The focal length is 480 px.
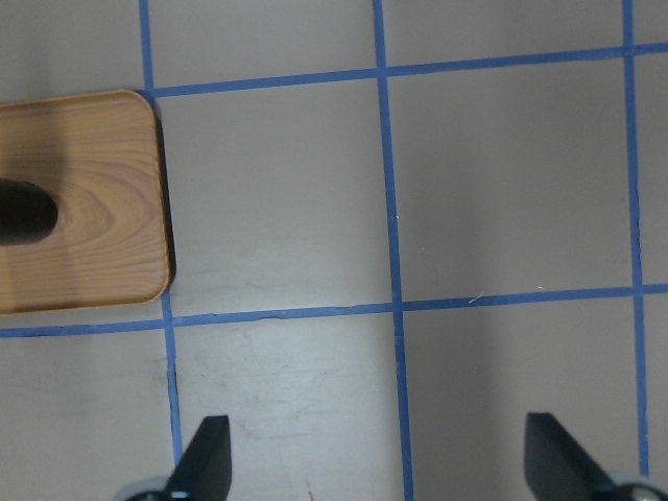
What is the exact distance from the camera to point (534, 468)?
0.139 m

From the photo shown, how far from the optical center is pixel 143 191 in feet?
1.650

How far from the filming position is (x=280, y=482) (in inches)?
20.12

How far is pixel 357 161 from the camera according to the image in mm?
494

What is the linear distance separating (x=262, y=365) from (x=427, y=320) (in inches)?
7.02

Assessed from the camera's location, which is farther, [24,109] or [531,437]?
[24,109]

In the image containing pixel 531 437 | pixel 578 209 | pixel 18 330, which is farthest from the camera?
pixel 18 330

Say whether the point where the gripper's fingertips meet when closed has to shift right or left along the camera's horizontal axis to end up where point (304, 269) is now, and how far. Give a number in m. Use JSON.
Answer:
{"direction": "left", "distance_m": 0.048}

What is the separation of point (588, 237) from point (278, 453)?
390 millimetres

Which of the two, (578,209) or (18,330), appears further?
(18,330)

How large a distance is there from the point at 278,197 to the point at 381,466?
300 millimetres

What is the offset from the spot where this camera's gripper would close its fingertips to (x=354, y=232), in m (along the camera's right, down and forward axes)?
(0.004, -0.076, 0.337)

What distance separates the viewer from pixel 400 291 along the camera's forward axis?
0.497 m

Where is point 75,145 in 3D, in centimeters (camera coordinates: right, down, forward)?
(-27.5, -10.9, 50.4)

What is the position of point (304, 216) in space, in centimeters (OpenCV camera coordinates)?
(-3.6, -3.4, 49.9)

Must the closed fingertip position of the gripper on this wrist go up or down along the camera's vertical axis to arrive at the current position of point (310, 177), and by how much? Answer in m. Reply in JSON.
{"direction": "up", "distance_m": 0.132}

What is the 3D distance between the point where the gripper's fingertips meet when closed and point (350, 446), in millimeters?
376

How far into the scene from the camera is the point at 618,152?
481 millimetres

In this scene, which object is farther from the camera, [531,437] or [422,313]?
[422,313]

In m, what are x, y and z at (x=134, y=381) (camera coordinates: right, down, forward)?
(-0.218, 0.141, 0.514)

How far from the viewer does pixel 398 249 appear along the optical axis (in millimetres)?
496

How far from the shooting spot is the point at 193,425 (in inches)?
20.20

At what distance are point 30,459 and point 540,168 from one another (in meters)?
0.623

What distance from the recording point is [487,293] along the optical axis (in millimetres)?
493

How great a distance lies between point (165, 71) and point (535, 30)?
37.8 cm

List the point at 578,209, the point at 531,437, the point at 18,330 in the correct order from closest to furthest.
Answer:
the point at 531,437 < the point at 578,209 < the point at 18,330

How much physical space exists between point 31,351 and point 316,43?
44.5 cm
